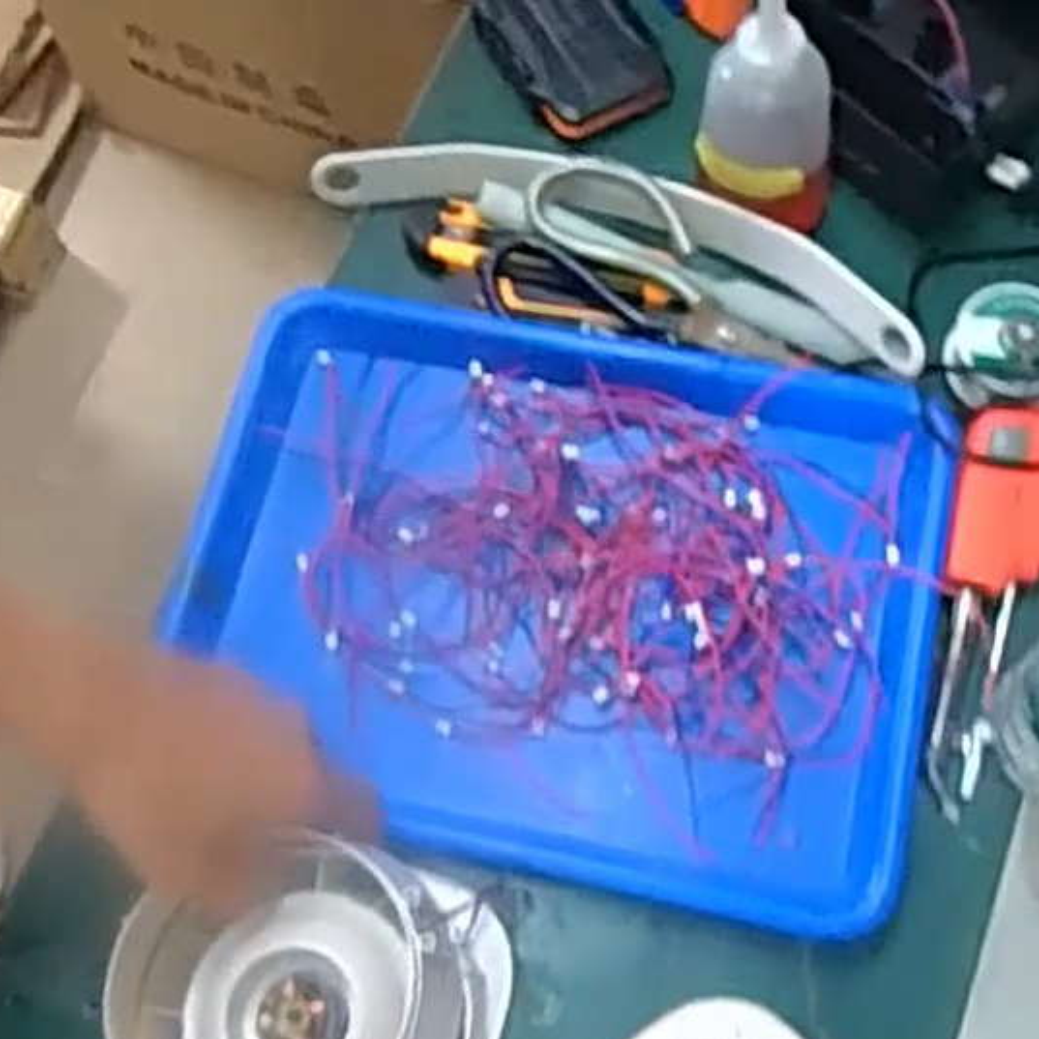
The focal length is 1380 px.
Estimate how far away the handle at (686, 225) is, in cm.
68.1
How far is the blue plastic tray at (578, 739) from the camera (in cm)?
61.7
